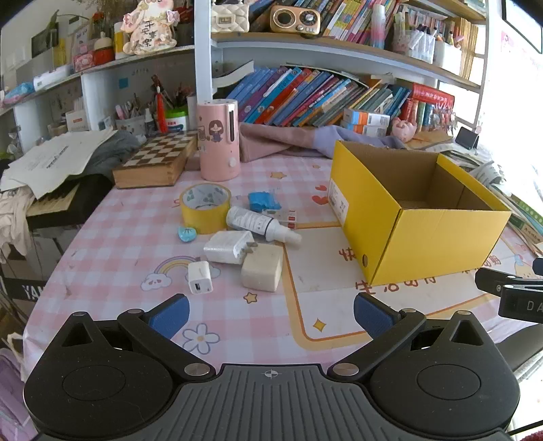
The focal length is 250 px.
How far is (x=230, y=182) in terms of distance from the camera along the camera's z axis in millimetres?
508

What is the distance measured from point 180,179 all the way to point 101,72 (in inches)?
23.39

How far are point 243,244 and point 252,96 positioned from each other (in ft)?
1.79

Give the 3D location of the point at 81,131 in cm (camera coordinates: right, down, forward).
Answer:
(-65.9, -35.7, 63.5)

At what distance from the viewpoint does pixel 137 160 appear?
1.623 ft

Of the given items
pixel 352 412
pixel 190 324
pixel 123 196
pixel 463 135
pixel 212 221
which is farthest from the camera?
pixel 463 135

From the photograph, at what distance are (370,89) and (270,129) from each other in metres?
0.36

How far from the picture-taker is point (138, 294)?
277 millimetres

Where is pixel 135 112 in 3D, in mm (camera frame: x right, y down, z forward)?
(-469, -420, 705)

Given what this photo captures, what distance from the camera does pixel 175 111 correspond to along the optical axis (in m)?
0.67

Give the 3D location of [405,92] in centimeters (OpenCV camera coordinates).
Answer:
(44.8, -47.7, 66.9)

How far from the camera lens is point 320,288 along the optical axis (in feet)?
0.99

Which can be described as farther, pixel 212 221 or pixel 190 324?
pixel 212 221

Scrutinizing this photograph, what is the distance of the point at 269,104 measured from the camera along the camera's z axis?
26.86 inches

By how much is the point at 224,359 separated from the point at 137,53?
27.31 inches

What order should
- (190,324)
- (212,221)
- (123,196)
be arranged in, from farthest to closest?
(123,196), (212,221), (190,324)

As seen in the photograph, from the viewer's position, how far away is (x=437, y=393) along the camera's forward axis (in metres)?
0.04

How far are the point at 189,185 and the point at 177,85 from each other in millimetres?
535

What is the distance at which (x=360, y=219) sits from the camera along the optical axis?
323mm

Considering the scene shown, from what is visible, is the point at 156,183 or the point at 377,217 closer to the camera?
the point at 377,217

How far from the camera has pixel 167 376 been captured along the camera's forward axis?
0.05 meters

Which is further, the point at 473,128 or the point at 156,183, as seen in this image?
the point at 473,128

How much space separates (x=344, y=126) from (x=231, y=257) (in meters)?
0.60
